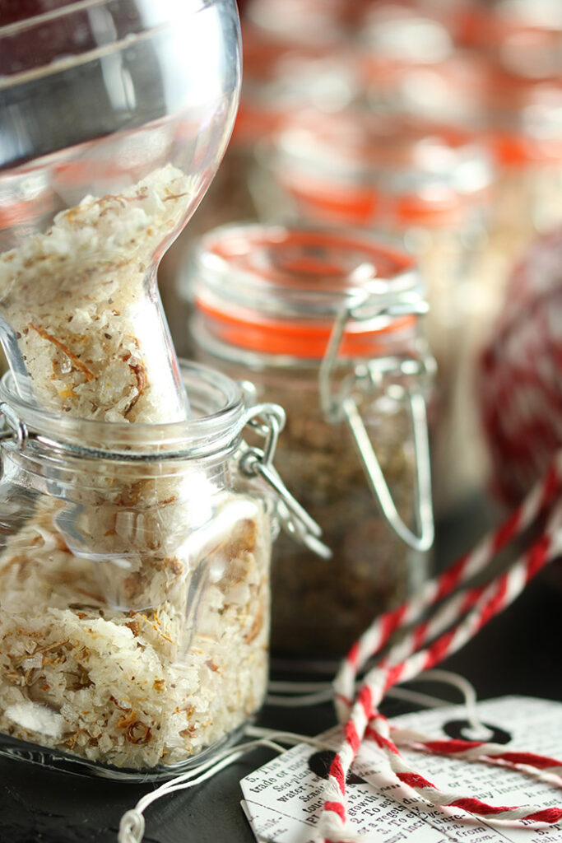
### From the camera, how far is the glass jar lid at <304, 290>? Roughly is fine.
31 cm

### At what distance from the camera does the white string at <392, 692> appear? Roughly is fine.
31 cm

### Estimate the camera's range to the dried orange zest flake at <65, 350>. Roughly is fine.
25 cm

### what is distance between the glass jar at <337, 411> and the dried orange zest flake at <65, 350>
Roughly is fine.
7 cm

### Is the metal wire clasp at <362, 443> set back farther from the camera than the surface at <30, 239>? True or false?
True

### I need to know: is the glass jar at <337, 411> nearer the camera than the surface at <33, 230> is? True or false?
False

